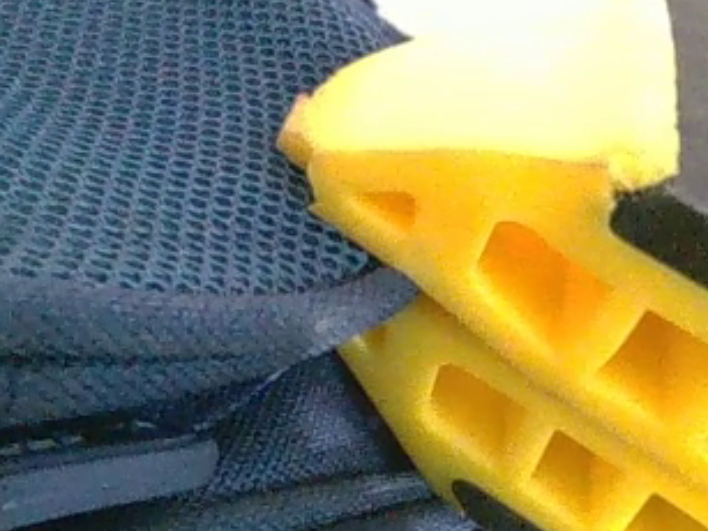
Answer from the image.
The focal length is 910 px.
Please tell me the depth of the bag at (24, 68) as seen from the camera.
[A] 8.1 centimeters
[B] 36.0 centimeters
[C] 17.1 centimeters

A

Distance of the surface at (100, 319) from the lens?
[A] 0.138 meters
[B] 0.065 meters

B

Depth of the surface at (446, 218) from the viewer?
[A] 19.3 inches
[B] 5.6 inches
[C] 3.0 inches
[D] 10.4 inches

C

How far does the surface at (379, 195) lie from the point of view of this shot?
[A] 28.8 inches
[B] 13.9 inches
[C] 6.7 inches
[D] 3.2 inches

D

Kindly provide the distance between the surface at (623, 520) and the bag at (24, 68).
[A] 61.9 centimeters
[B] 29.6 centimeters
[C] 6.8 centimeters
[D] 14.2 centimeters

C

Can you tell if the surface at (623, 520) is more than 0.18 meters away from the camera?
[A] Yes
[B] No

B

